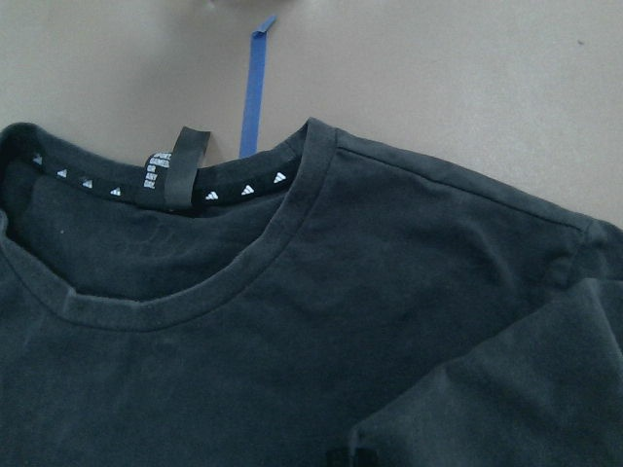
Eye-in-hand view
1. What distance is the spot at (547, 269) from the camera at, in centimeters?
~20.8 cm
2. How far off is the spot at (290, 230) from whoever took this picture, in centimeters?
~23.2 cm
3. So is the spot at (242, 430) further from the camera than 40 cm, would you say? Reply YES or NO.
NO
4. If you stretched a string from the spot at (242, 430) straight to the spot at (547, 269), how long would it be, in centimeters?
~15.9 cm
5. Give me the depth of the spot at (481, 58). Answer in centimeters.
~25.7 cm
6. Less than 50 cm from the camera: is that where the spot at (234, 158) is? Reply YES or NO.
YES
